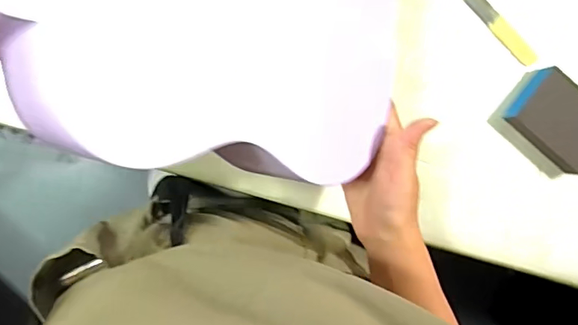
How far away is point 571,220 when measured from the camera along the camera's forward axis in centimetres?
50.8

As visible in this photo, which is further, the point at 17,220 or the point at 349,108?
the point at 17,220

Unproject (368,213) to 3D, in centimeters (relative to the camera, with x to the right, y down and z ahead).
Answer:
(6.6, 4.2, 39.6)

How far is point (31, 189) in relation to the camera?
1.139 metres

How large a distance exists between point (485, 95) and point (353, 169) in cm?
20.9

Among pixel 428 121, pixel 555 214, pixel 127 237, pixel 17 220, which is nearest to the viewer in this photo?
pixel 428 121

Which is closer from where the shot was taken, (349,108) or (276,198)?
(349,108)

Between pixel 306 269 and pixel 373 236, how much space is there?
0.359ft

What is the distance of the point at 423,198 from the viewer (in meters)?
0.514

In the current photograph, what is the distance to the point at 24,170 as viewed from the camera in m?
1.127

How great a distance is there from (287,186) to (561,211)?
0.979ft

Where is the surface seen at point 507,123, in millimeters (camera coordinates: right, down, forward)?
(228, -41, 493)

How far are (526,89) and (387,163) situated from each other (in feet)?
0.681

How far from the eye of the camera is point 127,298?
23.5cm

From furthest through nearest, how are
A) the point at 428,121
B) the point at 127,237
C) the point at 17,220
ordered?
the point at 17,220 → the point at 127,237 → the point at 428,121

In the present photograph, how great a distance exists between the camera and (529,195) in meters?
0.513

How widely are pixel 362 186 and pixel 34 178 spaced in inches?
38.51

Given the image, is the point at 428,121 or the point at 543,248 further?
the point at 543,248

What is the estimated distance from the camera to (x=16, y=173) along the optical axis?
112.0 centimetres

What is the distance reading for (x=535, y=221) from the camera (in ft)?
1.698

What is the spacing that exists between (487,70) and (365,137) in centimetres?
19.7

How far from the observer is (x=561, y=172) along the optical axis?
49.7cm

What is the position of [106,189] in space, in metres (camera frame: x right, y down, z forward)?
(-0.446, 0.065, 1.193)
